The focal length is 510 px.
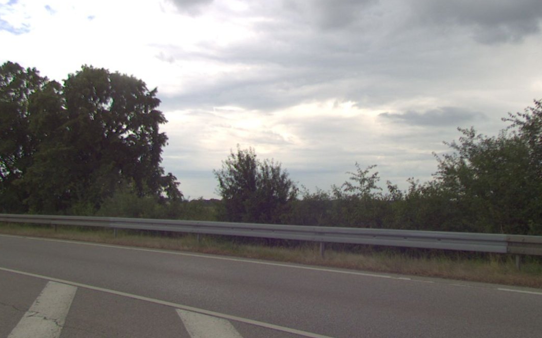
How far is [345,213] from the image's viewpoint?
12.3 meters

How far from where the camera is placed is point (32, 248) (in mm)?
14533

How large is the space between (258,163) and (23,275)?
7085 mm

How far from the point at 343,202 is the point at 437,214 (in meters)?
2.76

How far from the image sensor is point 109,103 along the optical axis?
98.6ft

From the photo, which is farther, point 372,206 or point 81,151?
point 81,151

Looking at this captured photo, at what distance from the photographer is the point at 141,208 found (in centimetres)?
1880

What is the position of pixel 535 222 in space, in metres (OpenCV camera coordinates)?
(4.87, 0.96, 9.47)

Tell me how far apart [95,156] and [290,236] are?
20.4 meters

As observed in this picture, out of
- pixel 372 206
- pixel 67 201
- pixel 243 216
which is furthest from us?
pixel 67 201

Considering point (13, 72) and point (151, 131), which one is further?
point (13, 72)

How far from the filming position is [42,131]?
26775mm

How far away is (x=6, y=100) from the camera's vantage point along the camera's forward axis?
98.0ft

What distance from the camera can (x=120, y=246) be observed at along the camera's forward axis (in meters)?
14.7

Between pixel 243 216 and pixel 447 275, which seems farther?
pixel 243 216

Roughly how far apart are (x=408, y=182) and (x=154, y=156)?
776 inches

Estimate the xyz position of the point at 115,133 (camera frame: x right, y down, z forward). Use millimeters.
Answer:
(-8760, -1909, 28822)

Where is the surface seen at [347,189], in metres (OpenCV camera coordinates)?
(2.13, 0.57, 14.27)

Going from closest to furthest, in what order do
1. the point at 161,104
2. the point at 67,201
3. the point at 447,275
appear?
the point at 447,275
the point at 67,201
the point at 161,104

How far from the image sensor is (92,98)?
2970cm

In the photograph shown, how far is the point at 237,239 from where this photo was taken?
14798 millimetres

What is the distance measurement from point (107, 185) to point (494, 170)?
1935 centimetres

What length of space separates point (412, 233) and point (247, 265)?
3885mm
